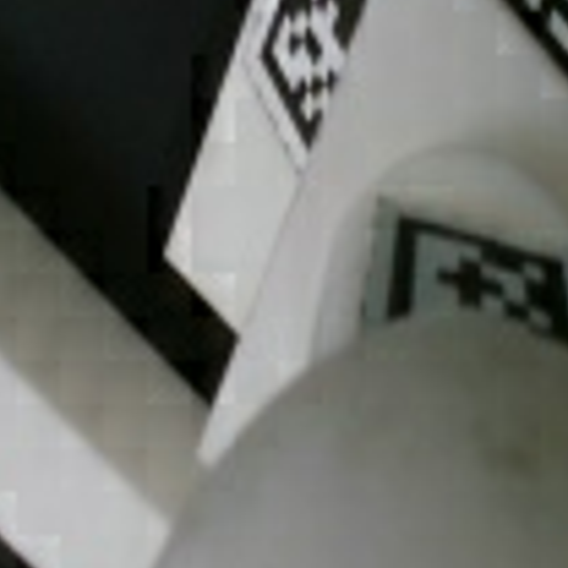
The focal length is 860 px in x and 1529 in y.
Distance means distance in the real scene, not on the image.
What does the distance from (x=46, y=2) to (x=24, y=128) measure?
17 mm

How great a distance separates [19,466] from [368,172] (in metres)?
0.089

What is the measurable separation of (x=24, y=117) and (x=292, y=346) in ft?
0.306

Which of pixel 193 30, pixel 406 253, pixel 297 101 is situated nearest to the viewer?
pixel 406 253

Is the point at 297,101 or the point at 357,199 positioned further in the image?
the point at 297,101

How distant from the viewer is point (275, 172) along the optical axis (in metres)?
0.167

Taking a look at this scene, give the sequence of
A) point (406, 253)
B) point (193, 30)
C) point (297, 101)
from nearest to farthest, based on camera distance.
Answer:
point (406, 253) → point (297, 101) → point (193, 30)

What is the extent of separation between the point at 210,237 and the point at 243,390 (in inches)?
2.16

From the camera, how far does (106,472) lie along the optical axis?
0.170 metres

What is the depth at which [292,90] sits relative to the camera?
6.32 inches

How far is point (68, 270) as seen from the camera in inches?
7.66

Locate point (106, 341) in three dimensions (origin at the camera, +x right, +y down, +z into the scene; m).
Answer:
(-0.038, 0.007, 0.189)

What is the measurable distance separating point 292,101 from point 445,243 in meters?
0.063

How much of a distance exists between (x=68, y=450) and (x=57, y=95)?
0.147 feet

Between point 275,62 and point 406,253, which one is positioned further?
point 275,62

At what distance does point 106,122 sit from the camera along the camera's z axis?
18.8 centimetres

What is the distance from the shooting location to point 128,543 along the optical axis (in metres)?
0.172

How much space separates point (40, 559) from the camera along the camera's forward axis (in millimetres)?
175

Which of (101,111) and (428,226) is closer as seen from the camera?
(428,226)

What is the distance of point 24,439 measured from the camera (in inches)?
6.70

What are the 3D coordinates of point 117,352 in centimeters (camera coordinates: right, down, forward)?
(-3.5, 0.8, 19.0)

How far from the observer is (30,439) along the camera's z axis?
0.558 ft

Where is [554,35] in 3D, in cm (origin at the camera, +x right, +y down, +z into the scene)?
(4.7, -2.4, 14.6)
